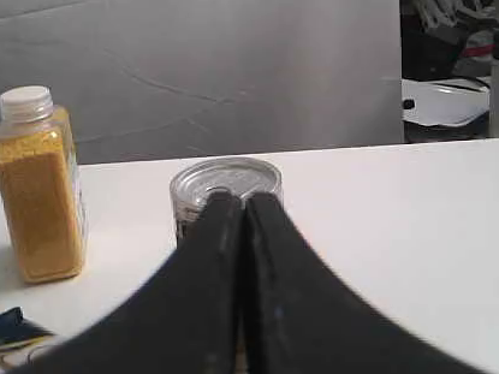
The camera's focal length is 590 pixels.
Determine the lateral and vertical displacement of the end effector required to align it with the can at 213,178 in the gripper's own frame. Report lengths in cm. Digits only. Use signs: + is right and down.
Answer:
[-1.3, 11.8]
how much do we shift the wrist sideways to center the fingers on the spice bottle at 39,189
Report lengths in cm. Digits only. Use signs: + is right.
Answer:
-15.7
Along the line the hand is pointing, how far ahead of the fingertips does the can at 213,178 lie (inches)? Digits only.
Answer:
10.2
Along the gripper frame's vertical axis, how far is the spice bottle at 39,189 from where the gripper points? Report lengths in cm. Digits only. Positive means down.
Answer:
16.4
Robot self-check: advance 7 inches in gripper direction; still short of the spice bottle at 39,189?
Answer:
Yes.
